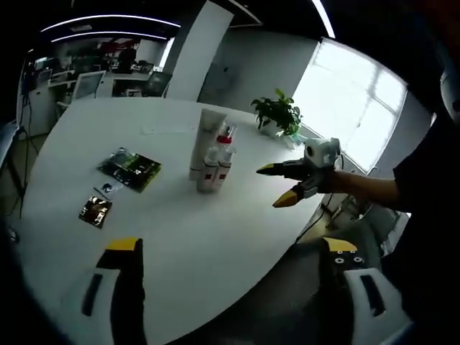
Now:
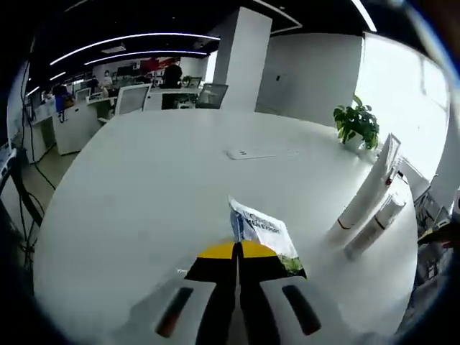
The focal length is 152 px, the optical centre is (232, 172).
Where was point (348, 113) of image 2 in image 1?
[265, 104]
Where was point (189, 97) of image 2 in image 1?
[138, 83]
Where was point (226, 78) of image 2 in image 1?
[174, 68]
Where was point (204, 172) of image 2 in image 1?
[124, 140]
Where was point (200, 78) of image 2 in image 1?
[152, 64]
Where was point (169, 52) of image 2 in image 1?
[131, 33]
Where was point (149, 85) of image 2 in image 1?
[104, 72]
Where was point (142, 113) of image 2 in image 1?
[93, 101]
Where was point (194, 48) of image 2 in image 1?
[155, 32]
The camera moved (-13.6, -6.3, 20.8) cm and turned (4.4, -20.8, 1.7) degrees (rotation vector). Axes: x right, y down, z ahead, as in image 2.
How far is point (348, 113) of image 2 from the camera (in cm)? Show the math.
In image 1: (265, 104)
Lens distortion: too large to triangulate
Depth by eye ≈ 69.2 cm
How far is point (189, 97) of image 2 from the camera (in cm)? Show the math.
In image 1: (138, 83)
Lens distortion: too large to triangulate
Depth by eye ≈ 197.6 cm
